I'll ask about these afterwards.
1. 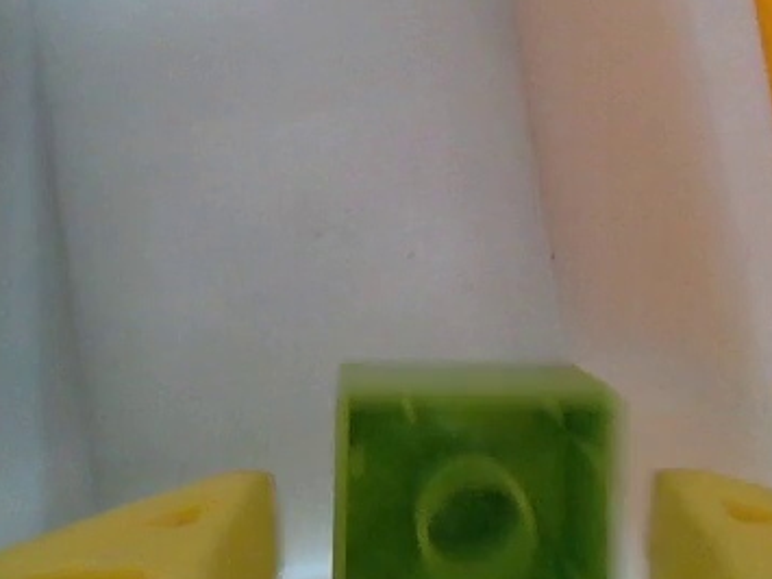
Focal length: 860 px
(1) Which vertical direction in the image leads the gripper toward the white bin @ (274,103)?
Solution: up
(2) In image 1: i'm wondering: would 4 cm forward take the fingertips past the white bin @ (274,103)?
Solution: nope
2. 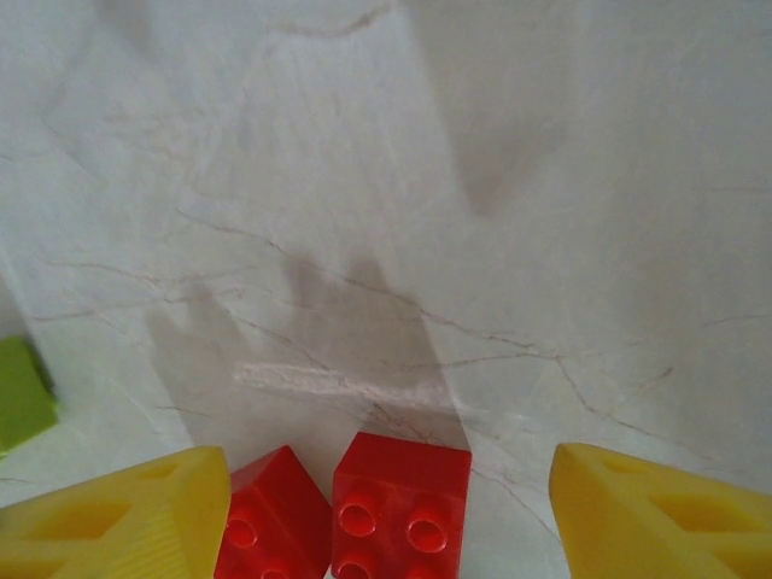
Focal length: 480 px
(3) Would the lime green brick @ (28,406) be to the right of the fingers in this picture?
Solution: nope
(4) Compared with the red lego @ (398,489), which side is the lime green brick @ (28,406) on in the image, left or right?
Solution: left
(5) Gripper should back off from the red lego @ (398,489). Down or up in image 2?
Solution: up
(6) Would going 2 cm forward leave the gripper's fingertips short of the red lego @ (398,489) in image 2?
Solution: nope
